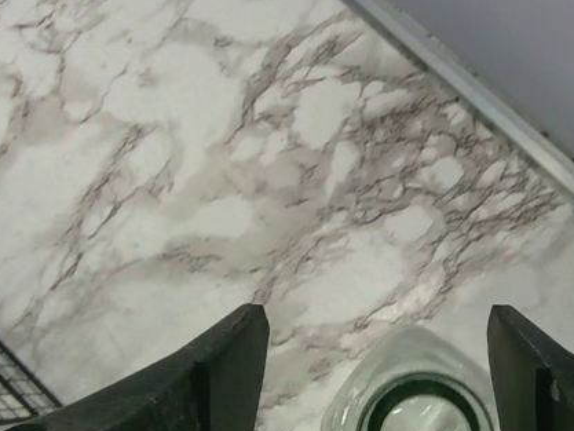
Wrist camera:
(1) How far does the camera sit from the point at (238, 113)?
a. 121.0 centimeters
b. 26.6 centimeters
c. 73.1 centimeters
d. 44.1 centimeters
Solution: d
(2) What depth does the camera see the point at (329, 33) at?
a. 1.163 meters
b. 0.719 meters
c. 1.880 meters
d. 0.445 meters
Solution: d
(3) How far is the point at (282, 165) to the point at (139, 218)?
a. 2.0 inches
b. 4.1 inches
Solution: b
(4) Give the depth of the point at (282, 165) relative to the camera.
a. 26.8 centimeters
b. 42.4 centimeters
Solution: b
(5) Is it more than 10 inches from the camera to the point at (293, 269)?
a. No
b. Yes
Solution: b
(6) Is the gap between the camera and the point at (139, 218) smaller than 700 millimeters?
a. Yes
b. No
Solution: a
